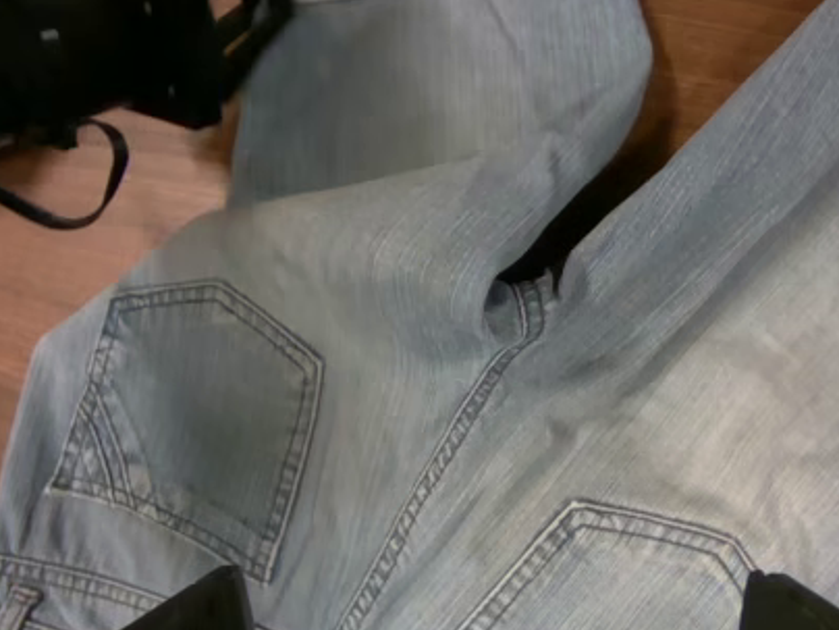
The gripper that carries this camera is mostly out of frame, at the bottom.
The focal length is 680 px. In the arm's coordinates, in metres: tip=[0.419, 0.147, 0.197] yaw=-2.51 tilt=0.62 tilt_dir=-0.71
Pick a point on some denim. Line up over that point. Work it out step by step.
Denim: at (829, 385)
Spot straight below the gripper: (588, 516)
Offset right in the image ≈ 0.103 m
Offset up in the image ≈ 0.056 m
Image right, in the arm's axes = (cos(yaw), sin(yaw)) = (cos(-2.51), sin(-2.51)) = (-0.807, -0.590)
Image up, in the arm's axes = (-sin(yaw), cos(yaw)) = (0.590, -0.807)
Move = offset right · image right + offset up · image up = 0.103 · (-0.807, -0.590) + 0.056 · (0.590, -0.807) = (-0.050, -0.106) m
Goal = tip + move = (0.419, 0.147) + (-0.050, -0.106) = (0.369, 0.041) m
Distance to move = √((-0.050)² + (-0.106)²) = 0.117 m
Already lined up (within 0.02 m)? 0.117 ≥ 0.02, so no
